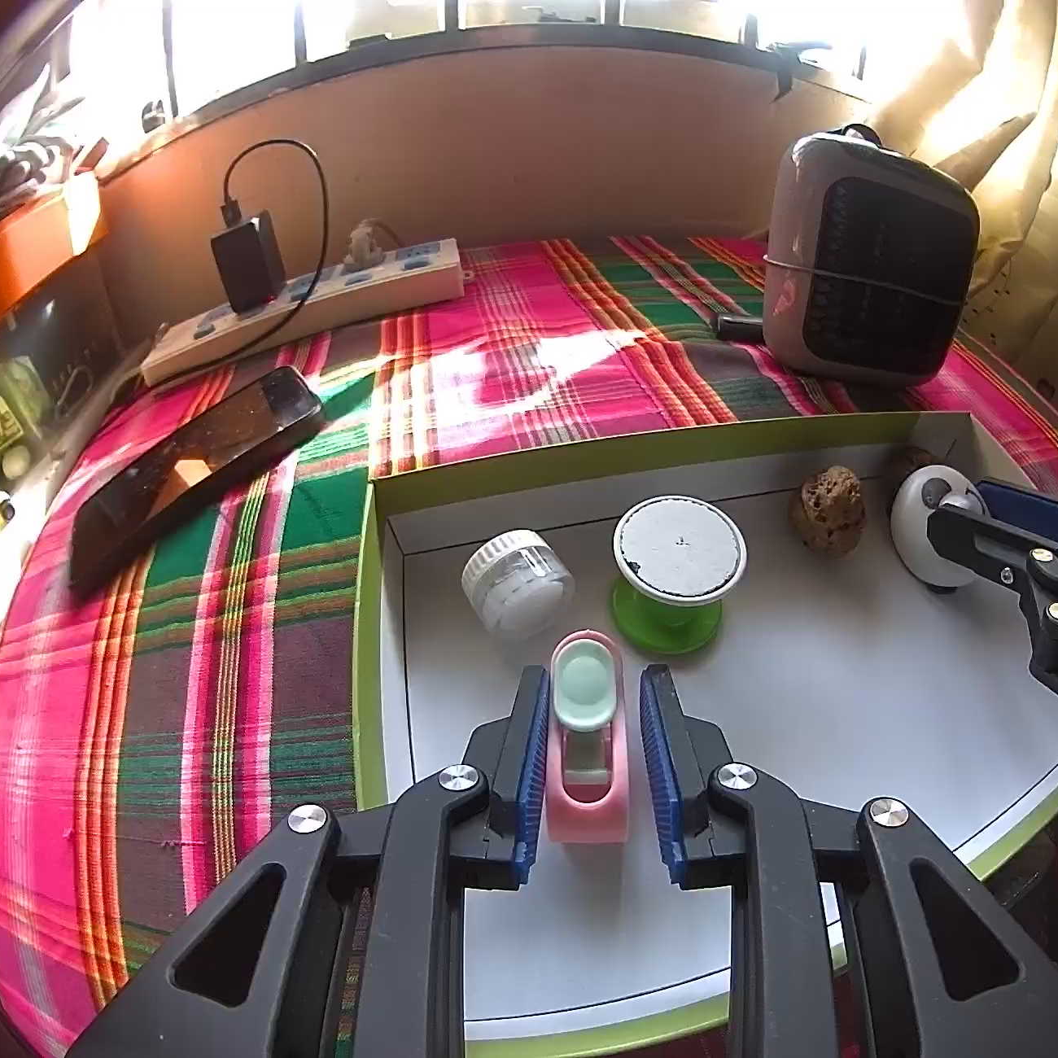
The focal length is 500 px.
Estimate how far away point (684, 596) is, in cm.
11.5
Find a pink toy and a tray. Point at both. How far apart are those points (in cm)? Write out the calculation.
Pink toy: at (588, 802), depth ≈ 9.5 cm
Tray: at (399, 522), depth ≈ 14.5 cm
Offset across the image ≈ 8.4 cm
Depth offset = 14.5 - 9.5 = 5.0 cm
Distance = √(offset across the image² + depth offset²) = √(8.4² + 5.0²) = 9.8 cm
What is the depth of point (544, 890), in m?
0.099
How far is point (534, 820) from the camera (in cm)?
7.9
